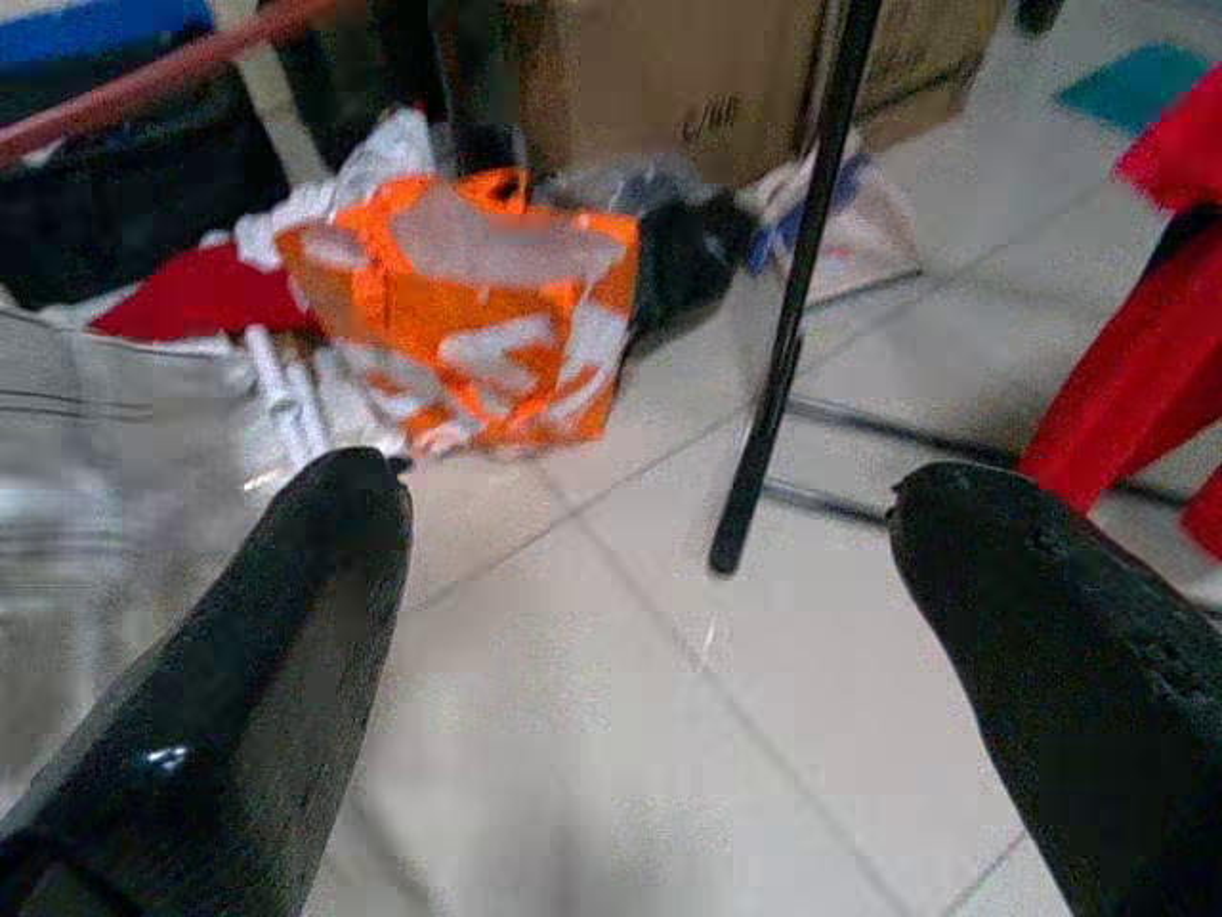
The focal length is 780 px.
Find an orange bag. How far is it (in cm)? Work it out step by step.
Position in the image: (478, 306)
Endpoints: (321, 321), (633, 299)
Span in pixels = sqrt((633 - 321)**2 + (321 - 299)**2) = 313 px
True span ~ 34.1 cm
Distance = focal length * true span / span in pixels = 780 * 34.1 / 313 = 85.0 cm
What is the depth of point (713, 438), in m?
1.00
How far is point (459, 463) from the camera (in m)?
0.99
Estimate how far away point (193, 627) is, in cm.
6.4
